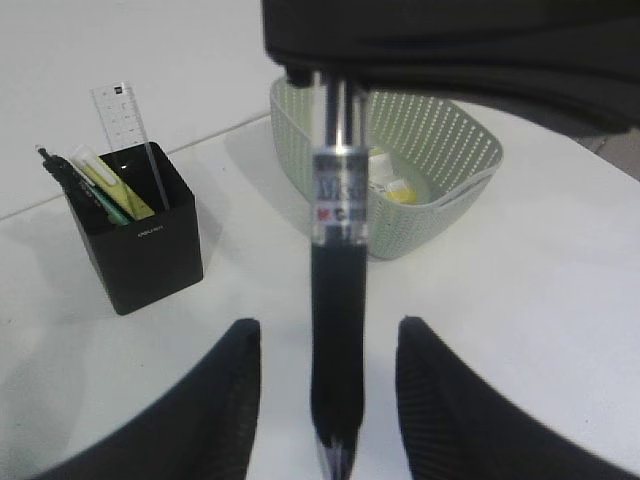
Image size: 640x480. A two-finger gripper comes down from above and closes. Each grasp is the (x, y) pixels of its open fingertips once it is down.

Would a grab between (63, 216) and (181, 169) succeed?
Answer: Yes

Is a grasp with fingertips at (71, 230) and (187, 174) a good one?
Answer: Yes

